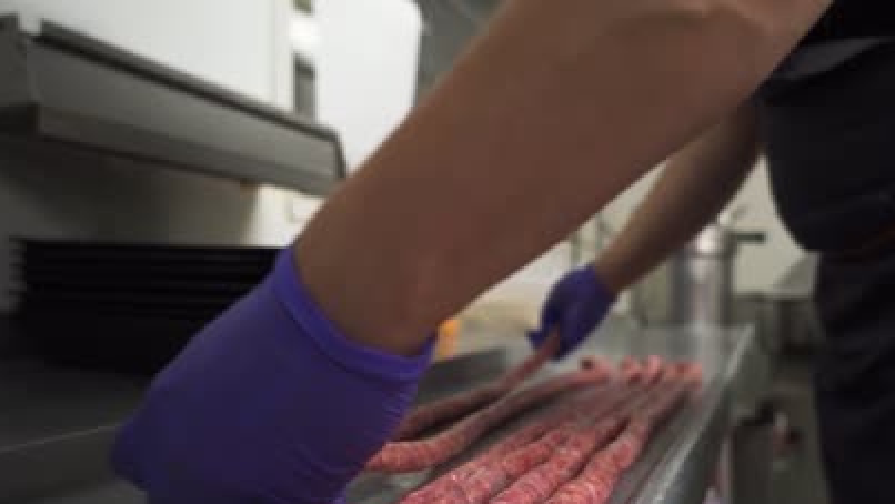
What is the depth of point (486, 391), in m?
0.774
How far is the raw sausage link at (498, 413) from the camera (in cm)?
63.7
